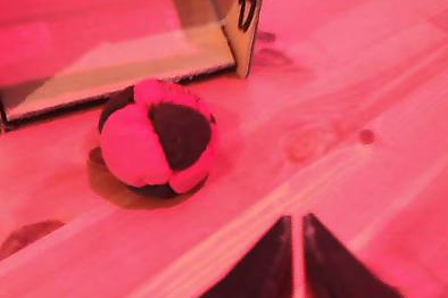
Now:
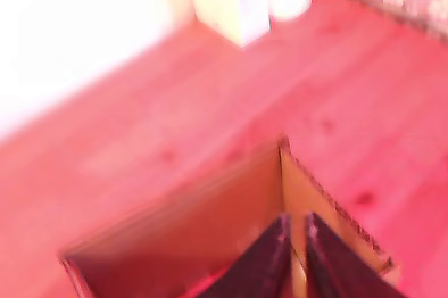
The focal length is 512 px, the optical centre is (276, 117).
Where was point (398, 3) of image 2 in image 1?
out of view
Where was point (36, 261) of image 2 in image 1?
out of view
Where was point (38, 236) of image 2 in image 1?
out of view
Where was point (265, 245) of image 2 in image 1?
on the gripper
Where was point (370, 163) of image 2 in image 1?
out of view
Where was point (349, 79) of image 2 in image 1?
out of view
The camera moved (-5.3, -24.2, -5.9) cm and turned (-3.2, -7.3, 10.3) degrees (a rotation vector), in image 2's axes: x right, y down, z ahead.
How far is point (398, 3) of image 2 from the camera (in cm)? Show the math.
In image 1: out of view, so can't triangulate
Depth by eye ≈ 69.9 cm
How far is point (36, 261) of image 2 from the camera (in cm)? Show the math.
In image 1: out of view, so can't triangulate
Depth by eye ≈ 46.9 cm
